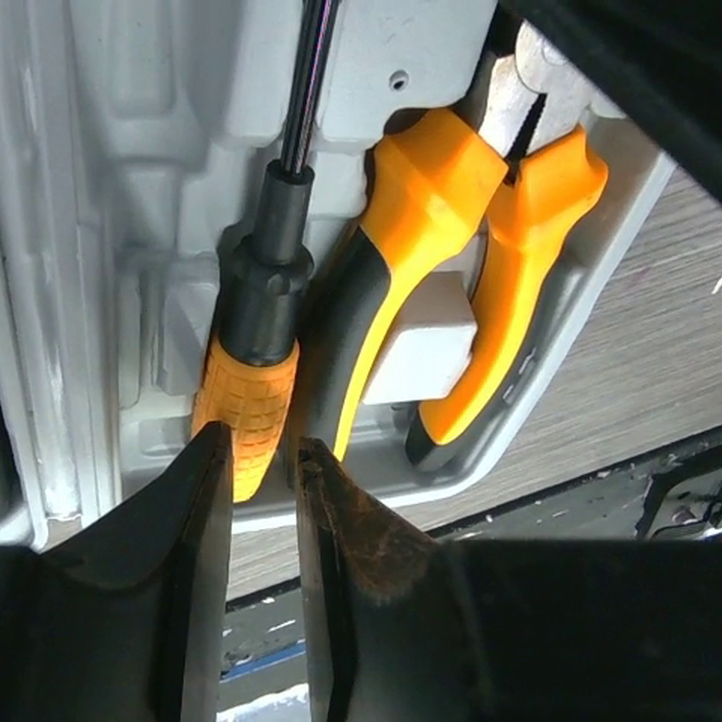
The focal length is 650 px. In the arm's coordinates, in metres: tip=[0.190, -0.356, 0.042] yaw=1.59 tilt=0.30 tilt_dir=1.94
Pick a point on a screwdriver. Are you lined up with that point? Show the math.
Screwdriver: at (266, 266)
Going straight down, the gripper lands at: (256, 433)
Offset right in the picture ~ 0.003 m
Offset up in the picture ~ 0.044 m
Picture right, in the arm's axes = (cos(yaw), sin(yaw)) = (cos(1.59), sin(1.59)) = (-0.019, 1.000)
Picture up, in the arm's axes = (-sin(yaw), cos(yaw)) = (-1.000, -0.019)
Move = offset right * picture right + offset up * picture up = 0.003 * (-0.019, 1.000) + 0.044 * (-1.000, -0.019) = (-0.044, 0.002) m
Goal = tip + move = (0.190, -0.356) + (-0.044, 0.002) = (0.146, -0.354) m
Distance to move = sqrt((-0.044)**2 + 0.002**2) = 0.044 m
Lined up (within 0.02 m)? 0.044 >= 0.02, so no
